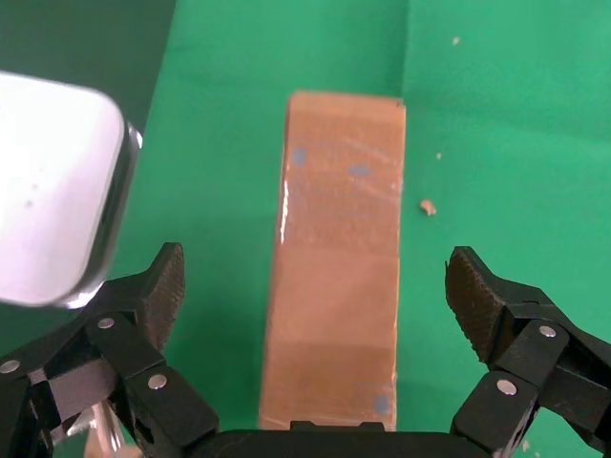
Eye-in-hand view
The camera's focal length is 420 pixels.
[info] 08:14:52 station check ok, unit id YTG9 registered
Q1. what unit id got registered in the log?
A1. the registered unit id is YTG9.

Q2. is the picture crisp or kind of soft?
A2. it's a bit soft and blurry, though you can still make out the main things.

Q3. What's the depth of pixel (430,260) in this frame in meters?
A3. About 0.417 m.

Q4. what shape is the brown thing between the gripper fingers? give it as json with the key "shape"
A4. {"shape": "long rectangle"}

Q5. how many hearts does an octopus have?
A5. three hearts

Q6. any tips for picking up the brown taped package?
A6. grip it gently across its narrow sides, since the shiny tape could be slippery and squeezing hard might crush it.

Q7. Compared with pixel (489,185), is the cardboard box at (343,238) farther from the camera? Yes or no?
A7. No.

